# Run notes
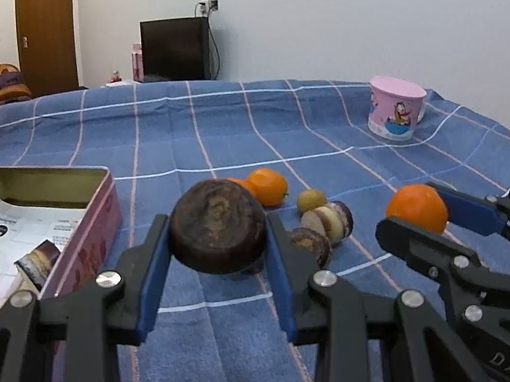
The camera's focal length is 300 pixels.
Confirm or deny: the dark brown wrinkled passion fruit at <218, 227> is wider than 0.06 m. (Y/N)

N

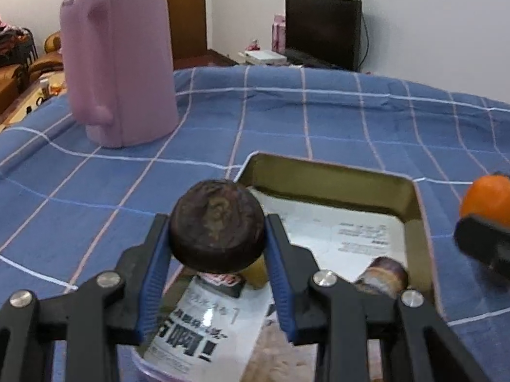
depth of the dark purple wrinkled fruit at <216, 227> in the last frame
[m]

about 0.104 m

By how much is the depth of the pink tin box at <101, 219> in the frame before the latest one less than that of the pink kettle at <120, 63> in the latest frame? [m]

0.125 m

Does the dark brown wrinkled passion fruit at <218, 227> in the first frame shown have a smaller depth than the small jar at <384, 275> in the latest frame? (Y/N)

Y

